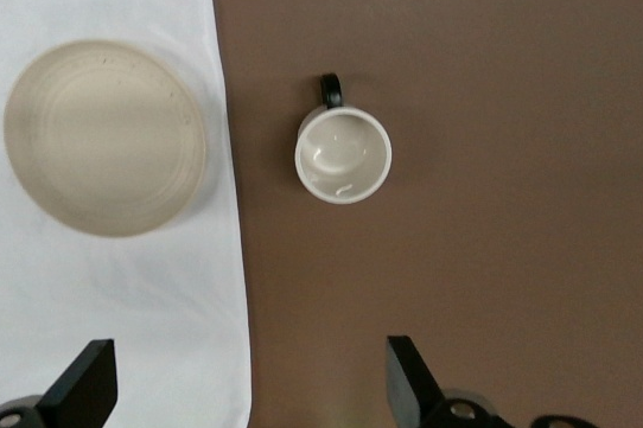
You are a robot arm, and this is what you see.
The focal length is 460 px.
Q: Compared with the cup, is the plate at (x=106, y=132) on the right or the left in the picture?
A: Left
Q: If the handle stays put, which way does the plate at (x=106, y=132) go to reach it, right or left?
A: Right
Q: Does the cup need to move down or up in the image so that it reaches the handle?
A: Up
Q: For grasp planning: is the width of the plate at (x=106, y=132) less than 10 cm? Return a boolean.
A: False
